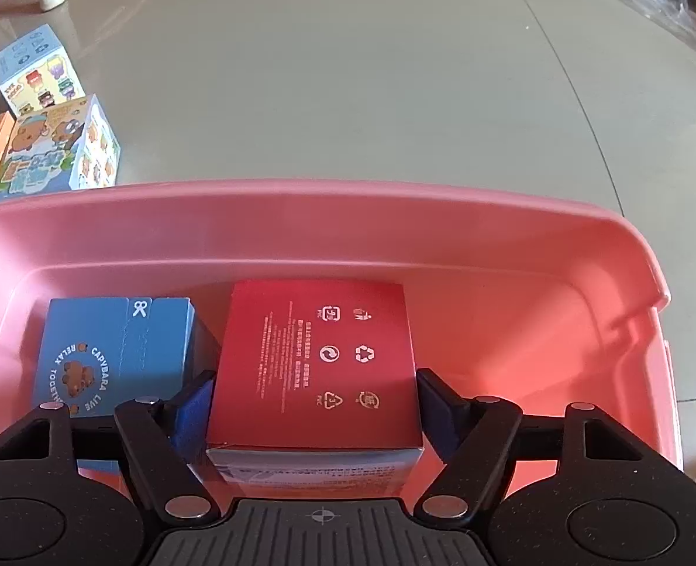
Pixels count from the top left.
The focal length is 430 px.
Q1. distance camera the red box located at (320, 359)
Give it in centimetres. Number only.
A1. 13

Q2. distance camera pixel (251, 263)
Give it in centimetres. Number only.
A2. 16

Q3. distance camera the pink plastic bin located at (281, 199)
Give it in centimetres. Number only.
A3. 14

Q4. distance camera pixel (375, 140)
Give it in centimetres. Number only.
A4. 36

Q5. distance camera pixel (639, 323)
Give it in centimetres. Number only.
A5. 13

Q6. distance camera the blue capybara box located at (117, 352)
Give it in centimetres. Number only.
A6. 15

